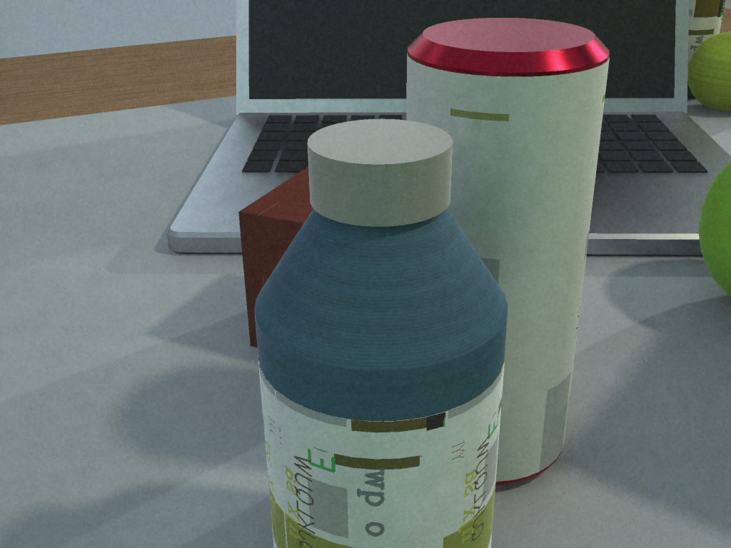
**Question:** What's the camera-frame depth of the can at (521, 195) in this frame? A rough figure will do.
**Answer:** approx. 0.22 m

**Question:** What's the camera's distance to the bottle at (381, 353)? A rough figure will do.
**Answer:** approx. 0.17 m

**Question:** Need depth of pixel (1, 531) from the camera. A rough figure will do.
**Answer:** approx. 0.25 m

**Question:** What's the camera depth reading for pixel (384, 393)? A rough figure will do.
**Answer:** approx. 0.17 m

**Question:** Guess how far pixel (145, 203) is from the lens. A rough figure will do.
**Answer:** approx. 0.48 m

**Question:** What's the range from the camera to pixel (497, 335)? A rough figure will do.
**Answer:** approx. 0.18 m

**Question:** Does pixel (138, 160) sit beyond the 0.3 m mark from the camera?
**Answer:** yes

